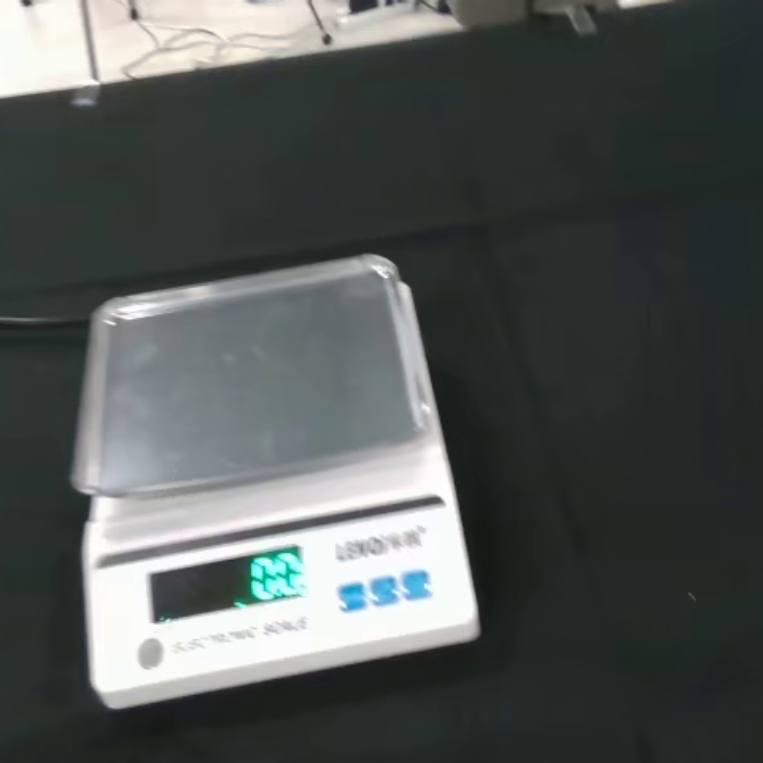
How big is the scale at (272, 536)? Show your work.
Actual size ≈ 18.3 cm
Edge pixels: (91, 509), (442, 442)
Apparent size = sqrt((442 - 91)^2 + (509 - 442)^2) = 357 px
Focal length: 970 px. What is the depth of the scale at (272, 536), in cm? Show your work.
Depth = focal length * actual size / apparent size = 970 * 18.3 / 357 = 49.7 cm
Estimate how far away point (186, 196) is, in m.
0.808
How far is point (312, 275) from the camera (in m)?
0.602
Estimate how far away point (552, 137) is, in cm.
83.8
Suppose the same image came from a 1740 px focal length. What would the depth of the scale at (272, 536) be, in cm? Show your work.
Depth = focal length * actual size / apparent size = 1740 * 18.3 / 357 = 89.2 cm
